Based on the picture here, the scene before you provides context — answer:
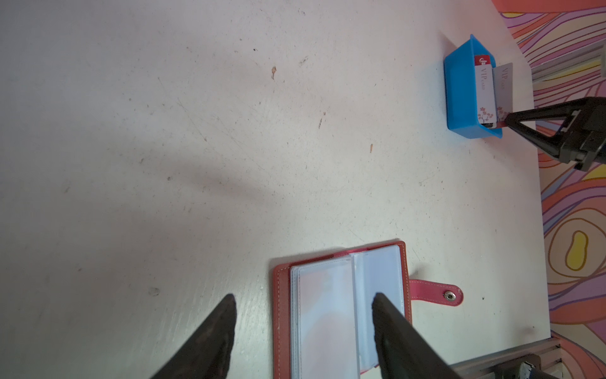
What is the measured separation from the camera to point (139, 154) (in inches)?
4.84

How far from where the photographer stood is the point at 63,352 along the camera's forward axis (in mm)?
101

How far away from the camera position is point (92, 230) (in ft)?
0.361

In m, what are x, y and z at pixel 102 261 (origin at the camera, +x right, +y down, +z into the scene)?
(-0.107, 0.037, 0.111)

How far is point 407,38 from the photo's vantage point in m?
0.288

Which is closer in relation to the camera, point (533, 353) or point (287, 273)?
point (287, 273)

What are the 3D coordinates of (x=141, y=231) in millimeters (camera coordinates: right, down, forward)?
(-93, 24, 121)

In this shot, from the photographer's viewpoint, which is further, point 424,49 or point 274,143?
point 424,49

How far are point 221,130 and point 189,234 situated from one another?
0.222ft

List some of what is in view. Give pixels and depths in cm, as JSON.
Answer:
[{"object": "outermost grey card", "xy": [503, 85], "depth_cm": 30.5}]

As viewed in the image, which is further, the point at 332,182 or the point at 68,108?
the point at 332,182

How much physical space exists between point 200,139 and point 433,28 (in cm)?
38.4

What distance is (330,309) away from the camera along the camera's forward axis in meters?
0.168

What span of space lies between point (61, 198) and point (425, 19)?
17.44 inches

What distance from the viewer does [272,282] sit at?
0.519 feet

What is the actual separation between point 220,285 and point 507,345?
502mm

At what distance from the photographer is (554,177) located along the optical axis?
603mm

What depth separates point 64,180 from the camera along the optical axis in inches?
4.19
